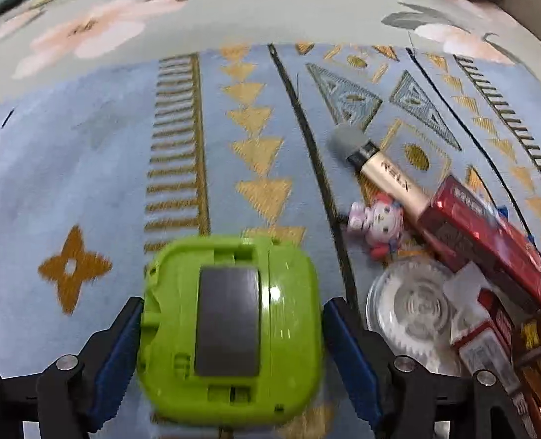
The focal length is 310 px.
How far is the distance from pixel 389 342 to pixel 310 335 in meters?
0.03

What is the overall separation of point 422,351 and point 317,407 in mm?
44

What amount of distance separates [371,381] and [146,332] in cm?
7.1

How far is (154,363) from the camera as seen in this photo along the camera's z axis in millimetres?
83

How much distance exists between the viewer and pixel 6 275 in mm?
113

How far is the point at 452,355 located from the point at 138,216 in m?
0.15

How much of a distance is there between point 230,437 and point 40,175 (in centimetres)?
17.4

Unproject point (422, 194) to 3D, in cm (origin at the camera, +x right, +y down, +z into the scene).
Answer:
(7.9, -1.3, 14.4)

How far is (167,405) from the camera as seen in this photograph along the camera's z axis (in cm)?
7.8

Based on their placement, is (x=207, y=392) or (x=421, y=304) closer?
(x=207, y=392)

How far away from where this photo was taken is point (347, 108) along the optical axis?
17.9 centimetres

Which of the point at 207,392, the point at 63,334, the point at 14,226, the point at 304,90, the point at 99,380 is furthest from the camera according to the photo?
the point at 304,90

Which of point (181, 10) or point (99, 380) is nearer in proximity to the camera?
point (99, 380)

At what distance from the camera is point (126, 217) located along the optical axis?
134 mm

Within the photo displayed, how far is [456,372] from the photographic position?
9.3cm

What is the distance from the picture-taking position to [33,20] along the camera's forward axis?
32.8 centimetres

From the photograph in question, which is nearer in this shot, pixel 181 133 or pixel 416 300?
pixel 416 300

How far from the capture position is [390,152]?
0.16 metres

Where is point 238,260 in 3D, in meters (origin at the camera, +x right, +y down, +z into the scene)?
(-0.011, 0.015, 0.108)

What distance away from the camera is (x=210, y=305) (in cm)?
9.3

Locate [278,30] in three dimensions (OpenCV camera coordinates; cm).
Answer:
(1.1, -16.9, 23.5)

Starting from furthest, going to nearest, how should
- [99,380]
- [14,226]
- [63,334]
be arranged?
[14,226], [63,334], [99,380]

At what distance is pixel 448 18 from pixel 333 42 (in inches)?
10.57
